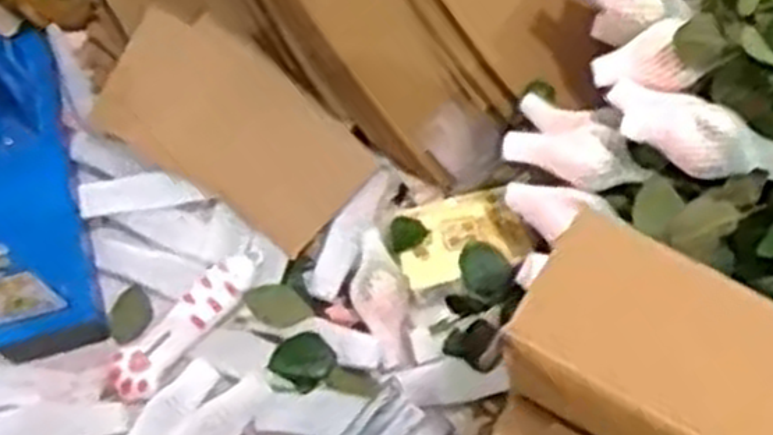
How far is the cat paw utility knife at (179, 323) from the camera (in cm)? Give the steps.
Edges: (250, 252), (113, 396)
Actual size parallel to the image plane: about 11.8 cm
Apparent size = sqrt((250 - 113)^2 + (396 - 252)^2) = 199 px
Focal length: about 1060 px
Depth = focal length * actual size / apparent size = 1060 * 11.8 / 199 = 62.9 cm
